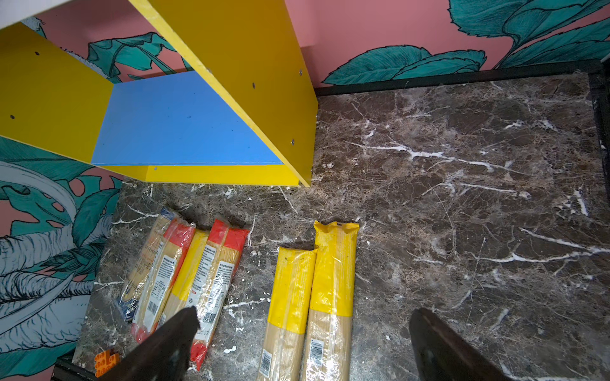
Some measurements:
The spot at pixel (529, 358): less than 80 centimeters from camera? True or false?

true

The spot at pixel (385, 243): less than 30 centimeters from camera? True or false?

false

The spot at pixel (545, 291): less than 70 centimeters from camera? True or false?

true

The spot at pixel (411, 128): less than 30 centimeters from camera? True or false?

false

